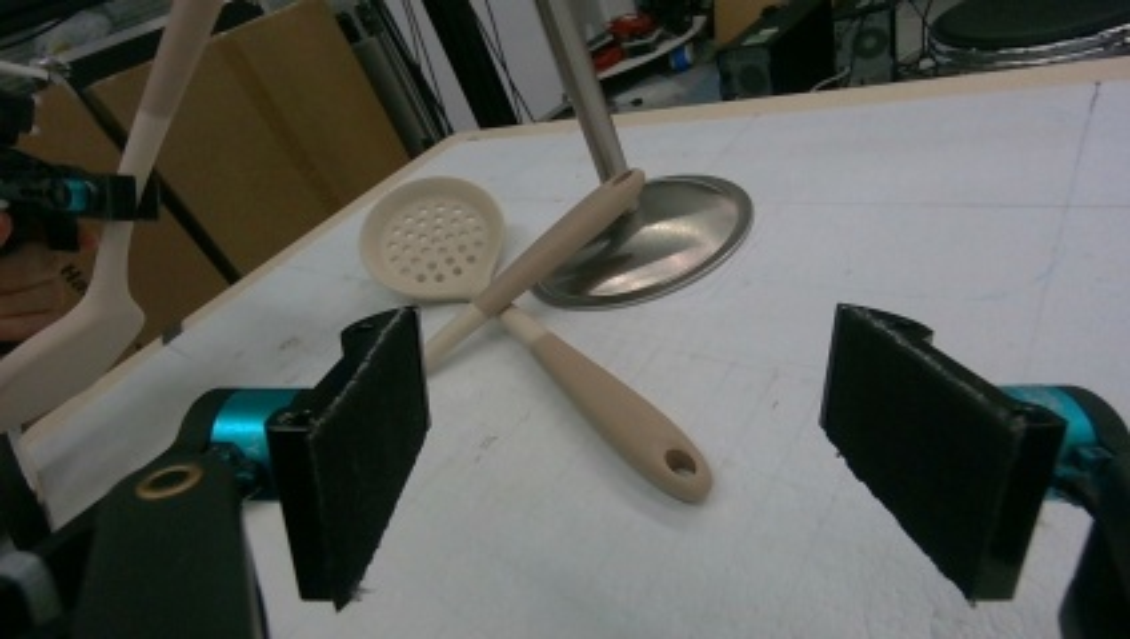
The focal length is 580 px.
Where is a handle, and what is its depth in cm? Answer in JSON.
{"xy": [632, 424], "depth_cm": 22.0}
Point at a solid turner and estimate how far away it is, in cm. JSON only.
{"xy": [65, 358], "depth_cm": 31.2}
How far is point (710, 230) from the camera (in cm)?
33.2
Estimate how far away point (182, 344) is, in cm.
51.1
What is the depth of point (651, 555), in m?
0.194
